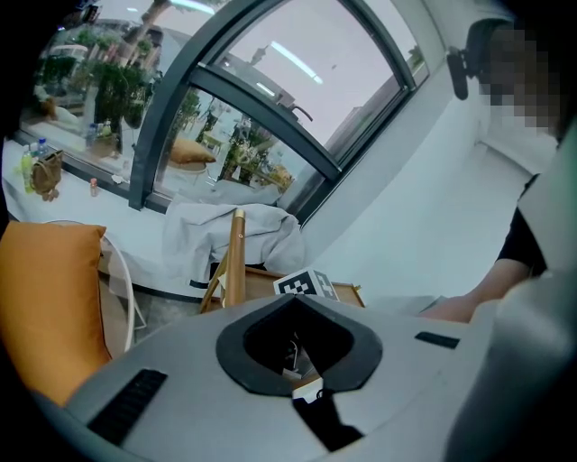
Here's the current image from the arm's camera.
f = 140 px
[INFO] 3D distance between the spot at pixel <214, 247> and the spot at pixel <237, 213>: 38 centimetres.
[INFO] further back: the spot at pixel <237, 213> or the spot at pixel <306, 257>: The spot at pixel <306, 257>.
[INFO] straight-line distance the spot at pixel <386, 184> to the spot at pixel <306, 257>: 57 centimetres.
[INFO] measured distance the spot at pixel <342, 133> to the spot at pixel <270, 115>: 41 centimetres.
